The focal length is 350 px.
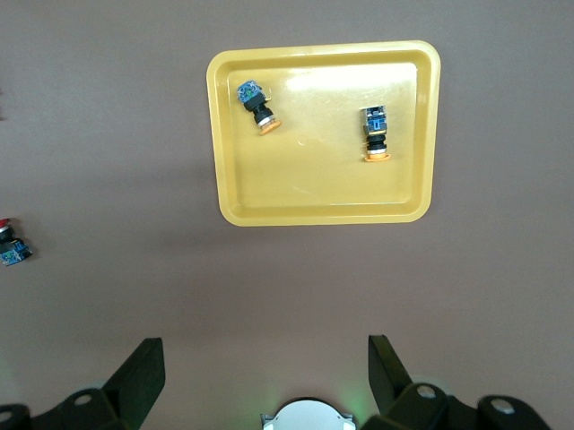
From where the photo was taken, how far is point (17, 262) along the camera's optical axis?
2.021 feet

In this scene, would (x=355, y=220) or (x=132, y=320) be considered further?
(x=132, y=320)

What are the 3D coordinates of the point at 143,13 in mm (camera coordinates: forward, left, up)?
(507, 214, 299)

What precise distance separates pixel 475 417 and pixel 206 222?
21.09 inches

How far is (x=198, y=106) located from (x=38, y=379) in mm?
668

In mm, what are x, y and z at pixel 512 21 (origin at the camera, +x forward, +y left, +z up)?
(479, -312, 273)

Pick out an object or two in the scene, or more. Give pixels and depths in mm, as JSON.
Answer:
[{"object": "tray", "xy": [315, 178], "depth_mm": 562}]

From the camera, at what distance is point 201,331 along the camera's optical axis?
660 millimetres

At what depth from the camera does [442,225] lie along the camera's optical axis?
0.570 m

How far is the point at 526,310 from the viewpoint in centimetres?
60.5

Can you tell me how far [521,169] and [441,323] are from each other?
0.965 ft

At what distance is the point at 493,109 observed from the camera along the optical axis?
514 mm

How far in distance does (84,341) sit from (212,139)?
48.8 centimetres

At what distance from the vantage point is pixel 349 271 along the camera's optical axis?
60.5 cm

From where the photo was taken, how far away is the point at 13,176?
594 millimetres

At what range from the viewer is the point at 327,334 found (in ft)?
2.113

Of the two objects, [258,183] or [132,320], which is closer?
[258,183]
